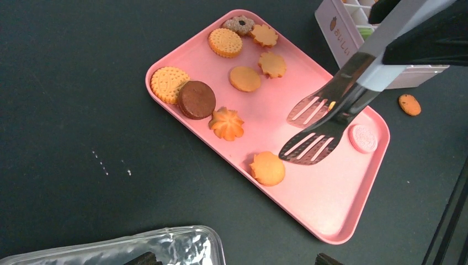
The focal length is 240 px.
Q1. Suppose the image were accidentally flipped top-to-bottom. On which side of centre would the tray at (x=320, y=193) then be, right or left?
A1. right

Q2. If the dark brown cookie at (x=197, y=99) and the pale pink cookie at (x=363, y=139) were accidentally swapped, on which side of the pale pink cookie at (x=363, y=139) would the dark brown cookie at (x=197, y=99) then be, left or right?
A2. right

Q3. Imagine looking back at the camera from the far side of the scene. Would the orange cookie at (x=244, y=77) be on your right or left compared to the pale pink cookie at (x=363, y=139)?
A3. right

